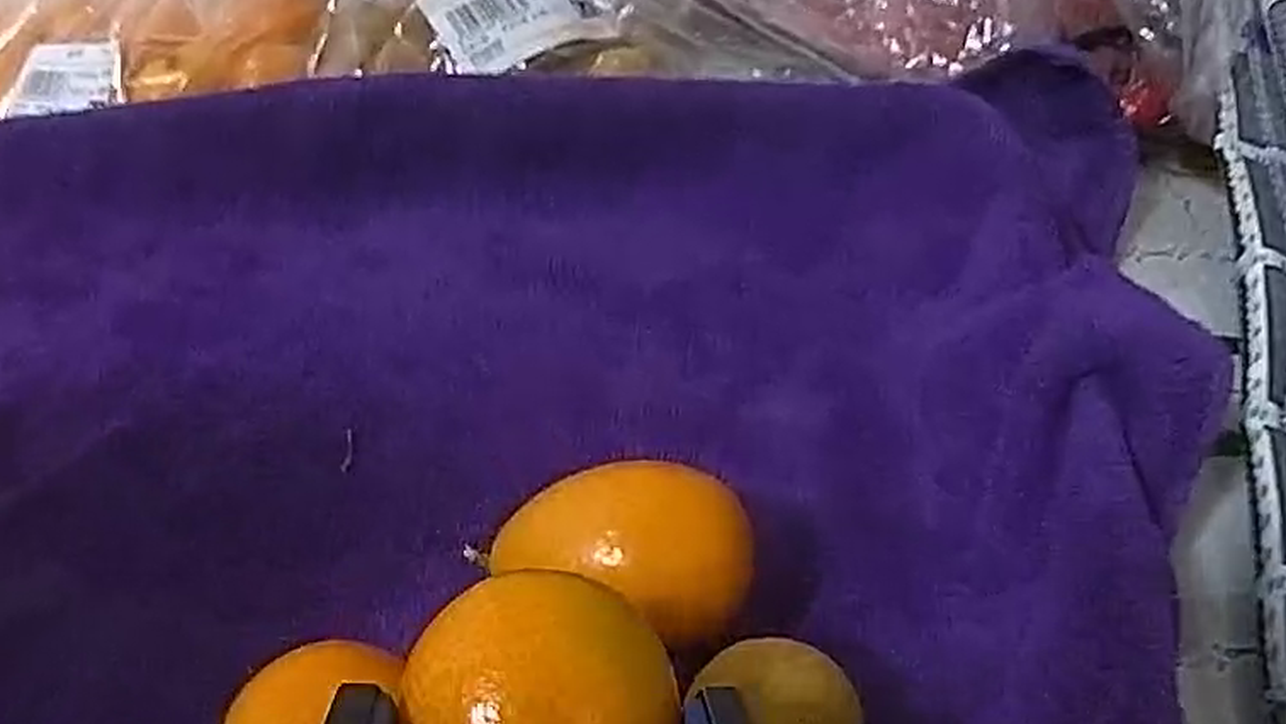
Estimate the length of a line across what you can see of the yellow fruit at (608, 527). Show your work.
Physical size ~ 3.7 cm
Edge pixels: (532, 496), (749, 585)
Apparent size = sqrt((749 - 532)**2 + (585 - 496)**2) = 235 px
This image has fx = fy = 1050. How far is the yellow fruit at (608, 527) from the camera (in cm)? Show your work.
Depth = focal length * physical size / apparent size = 1050 * 3.7 / 235 = 16.5 cm
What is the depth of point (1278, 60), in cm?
20.3
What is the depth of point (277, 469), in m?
0.21
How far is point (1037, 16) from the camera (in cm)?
24.3
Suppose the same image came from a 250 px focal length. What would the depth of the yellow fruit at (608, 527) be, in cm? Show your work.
Depth = focal length * physical size / apparent size = 250 * 3.7 / 235 = 3.9 cm
